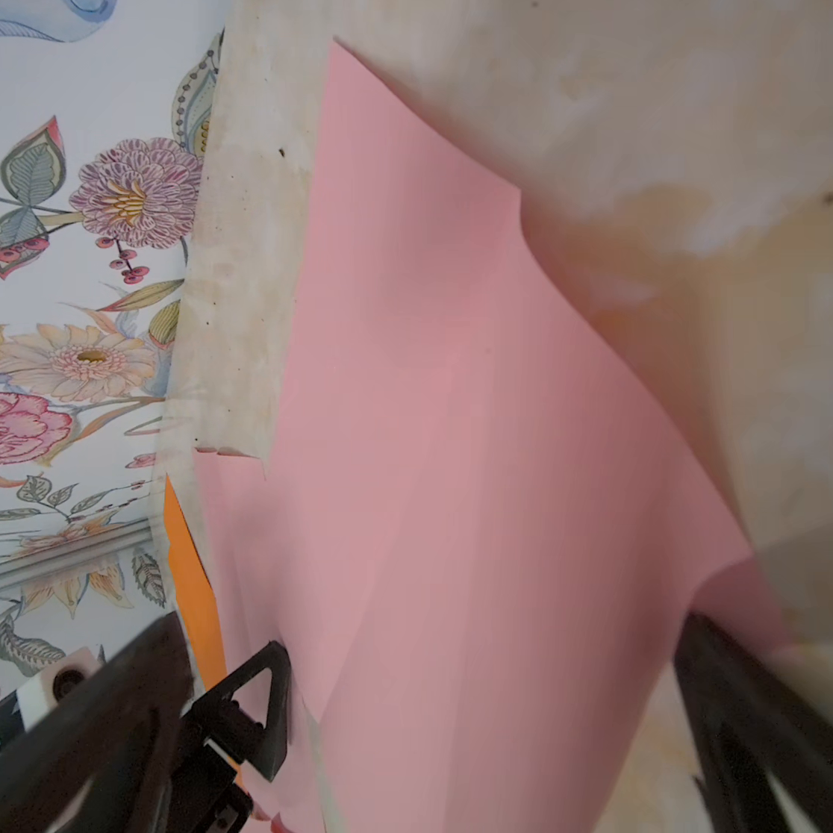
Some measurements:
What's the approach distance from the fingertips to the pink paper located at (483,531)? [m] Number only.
0.047
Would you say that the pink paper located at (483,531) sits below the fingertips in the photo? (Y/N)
N
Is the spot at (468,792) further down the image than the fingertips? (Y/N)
Y
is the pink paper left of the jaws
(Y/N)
N
